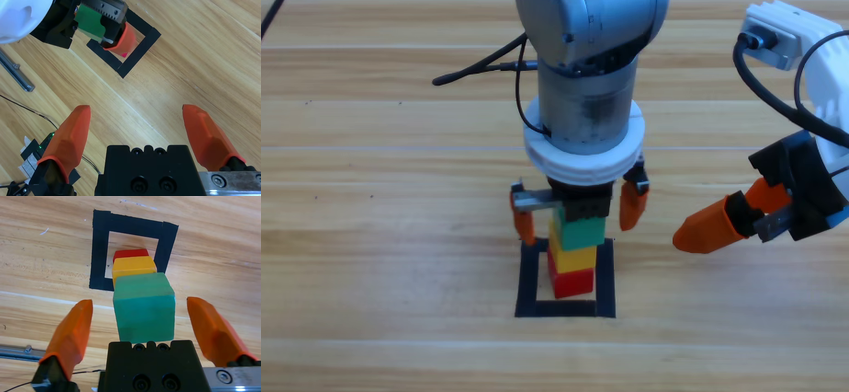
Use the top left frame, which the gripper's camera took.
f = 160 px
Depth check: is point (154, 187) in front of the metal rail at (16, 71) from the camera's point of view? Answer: yes
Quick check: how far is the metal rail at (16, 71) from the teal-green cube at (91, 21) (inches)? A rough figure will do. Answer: 12 in
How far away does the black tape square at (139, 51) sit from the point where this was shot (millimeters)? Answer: 287 mm
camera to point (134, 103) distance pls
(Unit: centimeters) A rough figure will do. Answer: 29 cm
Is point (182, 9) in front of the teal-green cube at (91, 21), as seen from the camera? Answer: no
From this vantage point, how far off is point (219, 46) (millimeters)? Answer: 255 mm
